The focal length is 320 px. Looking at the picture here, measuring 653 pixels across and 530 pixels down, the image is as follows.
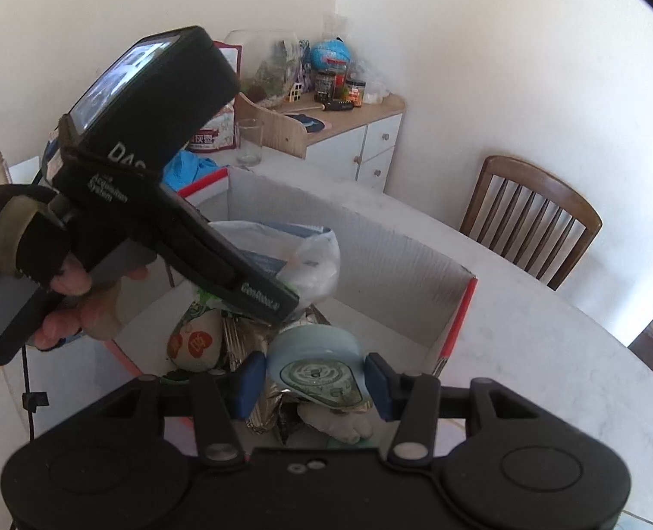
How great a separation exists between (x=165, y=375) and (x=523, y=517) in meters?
0.292

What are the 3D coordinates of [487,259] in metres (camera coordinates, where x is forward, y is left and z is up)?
(0.459, -0.251, 0.012)

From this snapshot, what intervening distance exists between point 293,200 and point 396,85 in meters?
0.947

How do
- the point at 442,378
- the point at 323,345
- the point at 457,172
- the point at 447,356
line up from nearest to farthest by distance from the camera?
the point at 323,345, the point at 447,356, the point at 442,378, the point at 457,172

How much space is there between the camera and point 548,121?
775 mm

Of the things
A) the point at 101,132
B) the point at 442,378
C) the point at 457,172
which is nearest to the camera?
the point at 101,132

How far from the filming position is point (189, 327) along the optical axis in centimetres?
23.4

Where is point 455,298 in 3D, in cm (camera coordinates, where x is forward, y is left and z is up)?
(26.8, -11.5, -2.9)

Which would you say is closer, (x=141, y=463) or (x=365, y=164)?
(x=141, y=463)

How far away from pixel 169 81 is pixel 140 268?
0.324 ft

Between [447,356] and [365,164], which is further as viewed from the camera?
[365,164]

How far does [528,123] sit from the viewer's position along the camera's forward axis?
81.9 cm

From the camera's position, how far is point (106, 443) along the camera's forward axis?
0.154 ft

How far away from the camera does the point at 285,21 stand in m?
0.800

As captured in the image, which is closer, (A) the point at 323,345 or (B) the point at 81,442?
(B) the point at 81,442

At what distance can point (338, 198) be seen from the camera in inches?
20.42

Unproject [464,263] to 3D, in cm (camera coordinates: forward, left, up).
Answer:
(44.1, -20.2, 0.4)

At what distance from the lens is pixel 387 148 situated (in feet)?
3.533

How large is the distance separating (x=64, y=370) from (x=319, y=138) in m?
0.625

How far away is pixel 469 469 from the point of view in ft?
0.152

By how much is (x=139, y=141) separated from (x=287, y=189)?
0.735ft

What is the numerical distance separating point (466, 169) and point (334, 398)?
1.103m

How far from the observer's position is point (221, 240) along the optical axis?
12.7 centimetres
